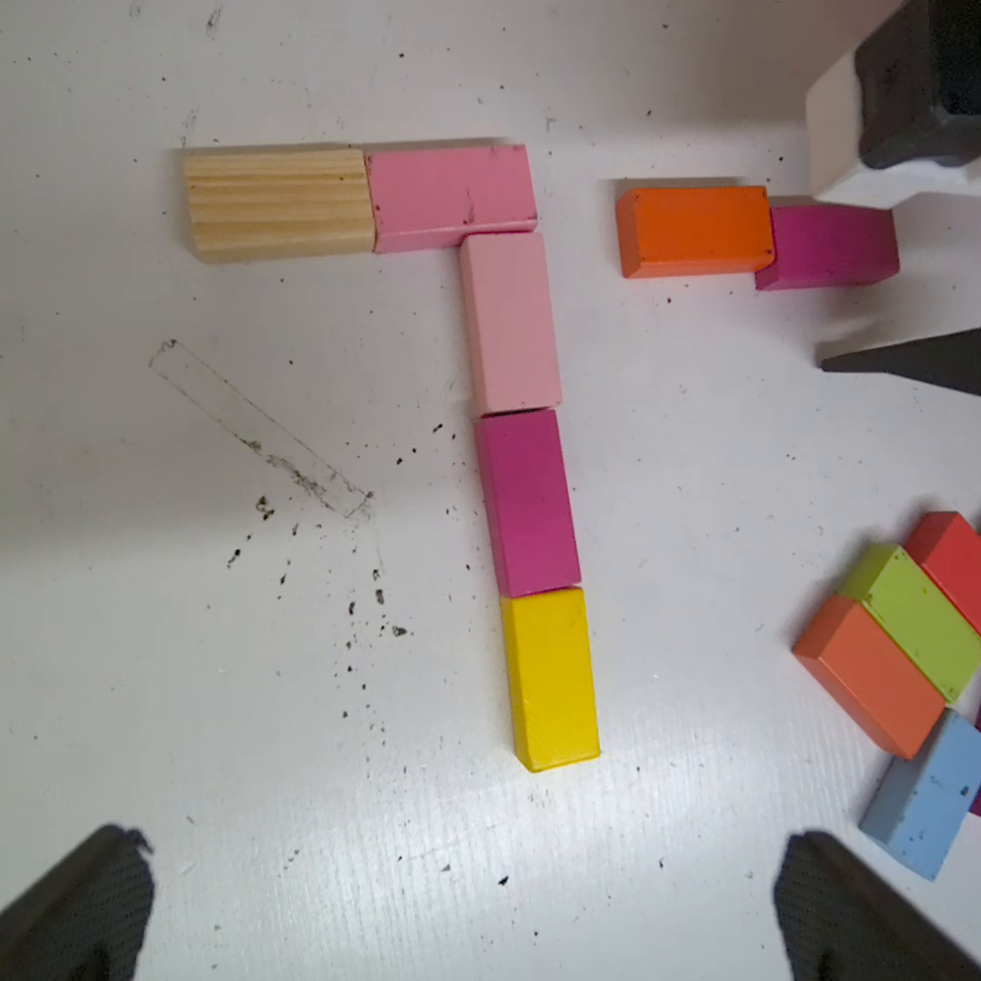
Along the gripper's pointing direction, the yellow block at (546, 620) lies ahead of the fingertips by 128 mm.
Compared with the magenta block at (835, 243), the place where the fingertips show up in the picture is lower.
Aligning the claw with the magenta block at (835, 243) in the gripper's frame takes 152 mm right and 50 mm up.
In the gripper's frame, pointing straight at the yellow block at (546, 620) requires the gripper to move down.
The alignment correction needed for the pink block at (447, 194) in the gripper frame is 7 mm left and 70 mm up.
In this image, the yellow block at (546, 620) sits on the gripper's right.
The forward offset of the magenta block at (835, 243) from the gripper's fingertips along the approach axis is 223 mm.
